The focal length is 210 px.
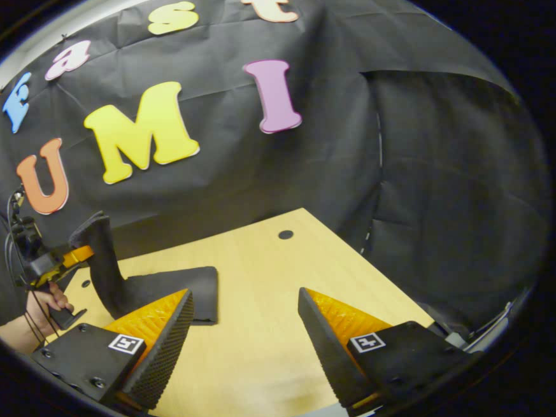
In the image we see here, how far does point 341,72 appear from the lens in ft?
2.032

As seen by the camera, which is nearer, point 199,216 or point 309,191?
point 199,216

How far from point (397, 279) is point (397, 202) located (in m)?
0.497

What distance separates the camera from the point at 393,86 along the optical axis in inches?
23.79

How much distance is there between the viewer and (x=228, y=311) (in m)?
0.419

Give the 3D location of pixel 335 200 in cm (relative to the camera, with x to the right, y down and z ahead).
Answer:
(24.7, -3.9, 84.3)

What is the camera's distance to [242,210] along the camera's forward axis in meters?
0.750

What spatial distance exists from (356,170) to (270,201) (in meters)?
0.390

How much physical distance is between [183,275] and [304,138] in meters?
0.664

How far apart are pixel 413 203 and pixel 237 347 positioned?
890mm

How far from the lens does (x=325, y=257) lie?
554 millimetres

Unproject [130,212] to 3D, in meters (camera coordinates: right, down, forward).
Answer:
(-0.520, 0.018, 0.590)

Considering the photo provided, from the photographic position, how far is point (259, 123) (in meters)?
0.619

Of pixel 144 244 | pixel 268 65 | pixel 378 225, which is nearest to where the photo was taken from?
pixel 268 65

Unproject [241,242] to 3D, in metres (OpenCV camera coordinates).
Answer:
(-0.124, 0.133, 0.679)

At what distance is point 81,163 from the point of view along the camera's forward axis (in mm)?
454

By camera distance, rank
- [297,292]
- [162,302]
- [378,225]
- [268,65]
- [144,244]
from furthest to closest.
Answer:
[378,225] → [144,244] → [268,65] → [297,292] → [162,302]

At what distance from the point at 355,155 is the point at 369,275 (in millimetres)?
545

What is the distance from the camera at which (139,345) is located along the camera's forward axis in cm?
5.4

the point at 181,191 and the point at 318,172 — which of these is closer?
the point at 181,191

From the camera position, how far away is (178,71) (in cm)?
46.0

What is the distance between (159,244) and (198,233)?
6.59 inches

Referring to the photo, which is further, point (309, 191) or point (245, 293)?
point (309, 191)
